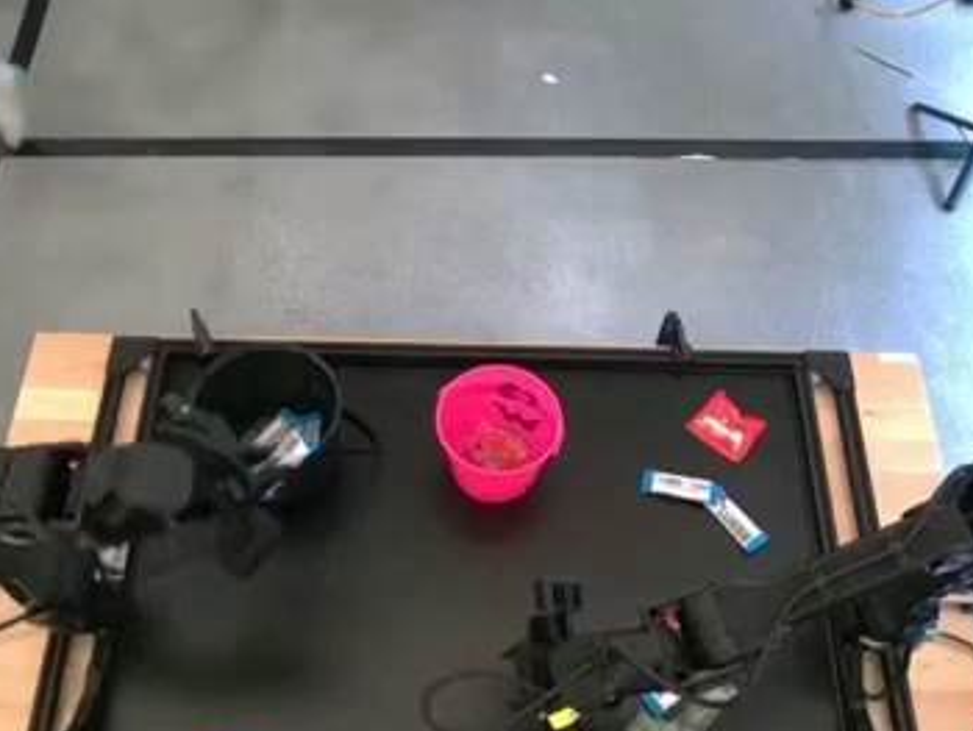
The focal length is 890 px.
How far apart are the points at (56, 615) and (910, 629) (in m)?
0.879
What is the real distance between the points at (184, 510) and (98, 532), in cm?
7.7
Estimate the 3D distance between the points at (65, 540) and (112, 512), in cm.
9.2
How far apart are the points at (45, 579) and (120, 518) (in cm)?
24.4
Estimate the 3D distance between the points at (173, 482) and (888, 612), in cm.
70.1
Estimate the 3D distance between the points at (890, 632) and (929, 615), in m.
0.041
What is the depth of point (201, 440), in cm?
77.3
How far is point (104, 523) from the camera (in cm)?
74.0
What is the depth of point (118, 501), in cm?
69.8
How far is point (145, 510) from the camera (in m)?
0.701
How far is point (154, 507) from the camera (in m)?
0.698
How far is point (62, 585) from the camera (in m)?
0.913
